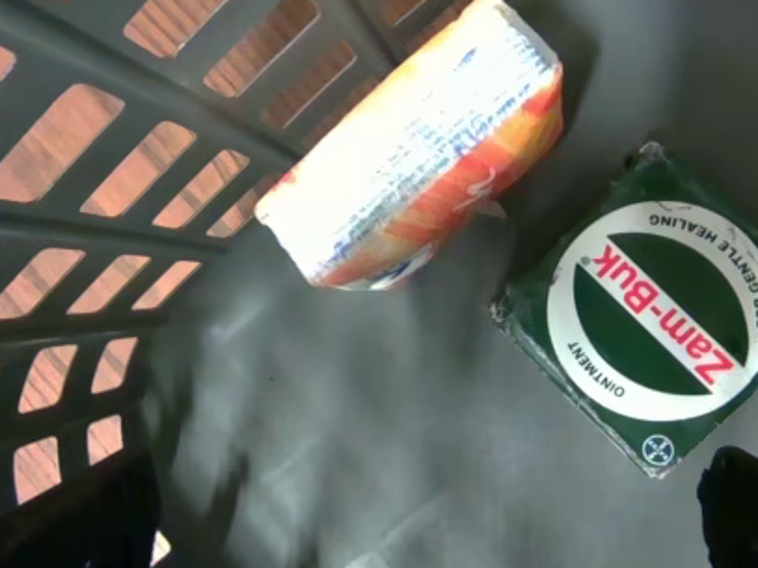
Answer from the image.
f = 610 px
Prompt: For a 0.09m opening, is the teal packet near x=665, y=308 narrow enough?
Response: Yep

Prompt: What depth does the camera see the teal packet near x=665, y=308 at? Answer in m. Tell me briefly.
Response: Relative to the camera, the teal packet near x=665, y=308 sits at a depth of 0.152m.

